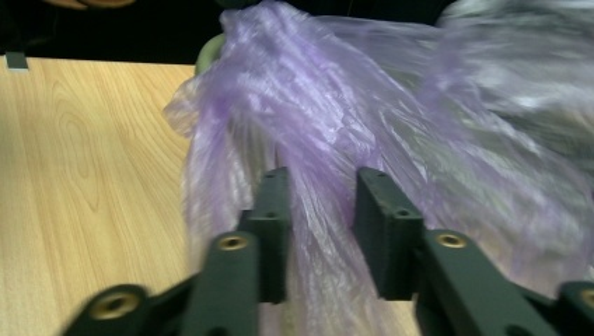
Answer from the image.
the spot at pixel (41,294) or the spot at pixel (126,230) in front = the spot at pixel (41,294)
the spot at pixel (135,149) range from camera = 37.6 cm
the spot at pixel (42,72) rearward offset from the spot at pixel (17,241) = 17.8 cm
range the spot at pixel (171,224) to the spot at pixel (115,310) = 27.7 cm
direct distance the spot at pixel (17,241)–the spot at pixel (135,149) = 15.4 cm
